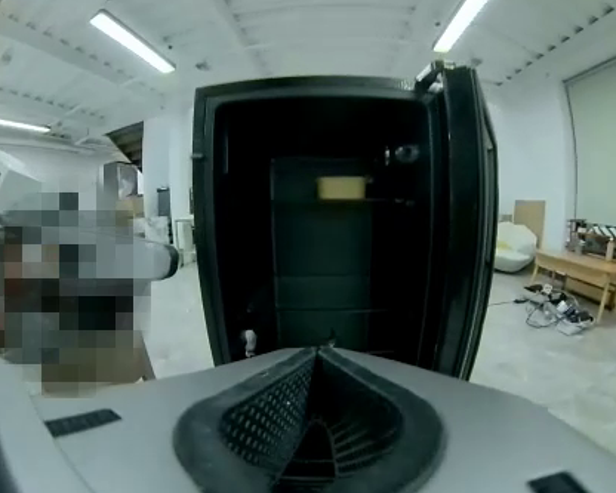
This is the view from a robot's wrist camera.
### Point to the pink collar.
Not visible.

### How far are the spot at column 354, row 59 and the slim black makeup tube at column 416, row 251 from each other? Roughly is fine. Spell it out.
Slim black makeup tube not found.

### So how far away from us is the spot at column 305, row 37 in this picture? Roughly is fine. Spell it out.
Two hundred twenty-one centimetres.

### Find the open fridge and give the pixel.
column 325, row 233

